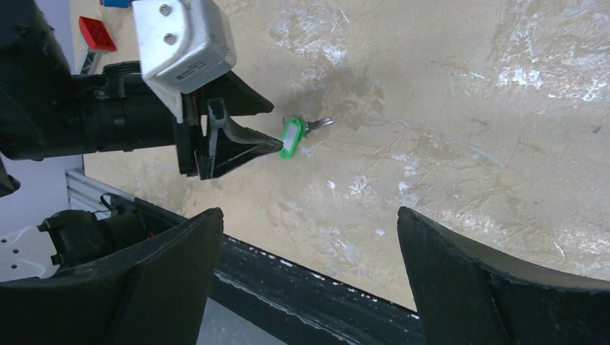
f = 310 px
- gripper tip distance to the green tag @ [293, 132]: 212 mm
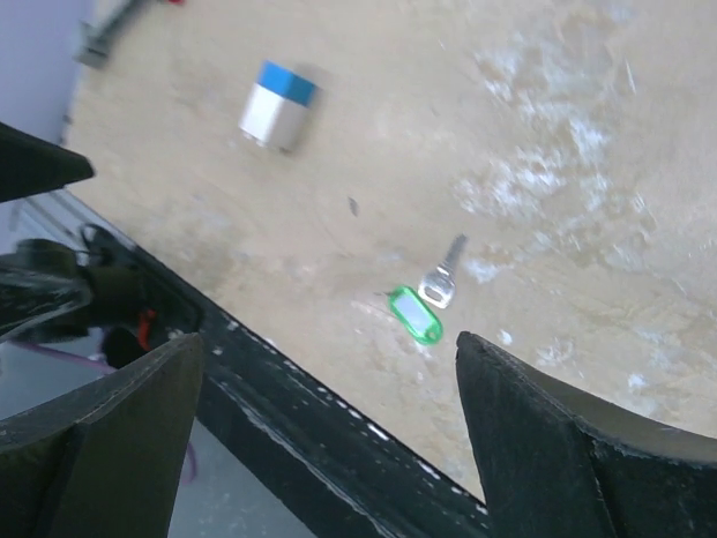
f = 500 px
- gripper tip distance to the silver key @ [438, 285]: 223 mm
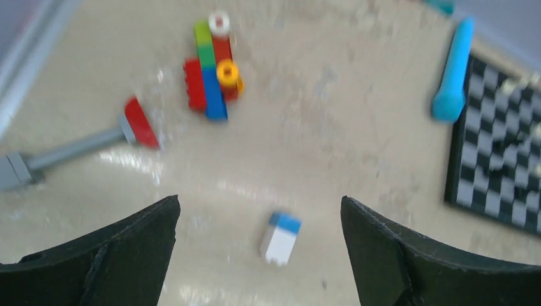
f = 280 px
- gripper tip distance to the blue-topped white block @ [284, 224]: 220 mm
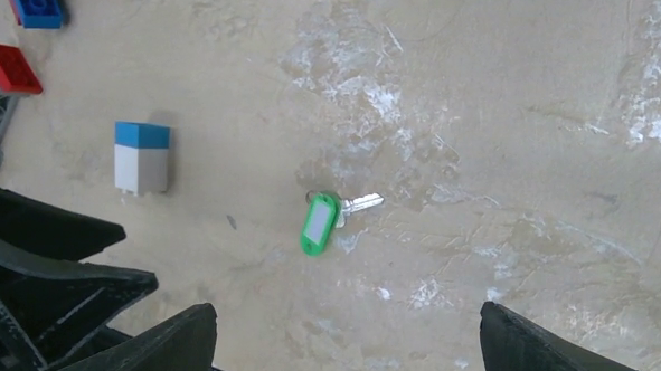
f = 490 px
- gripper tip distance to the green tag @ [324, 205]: 214 mm
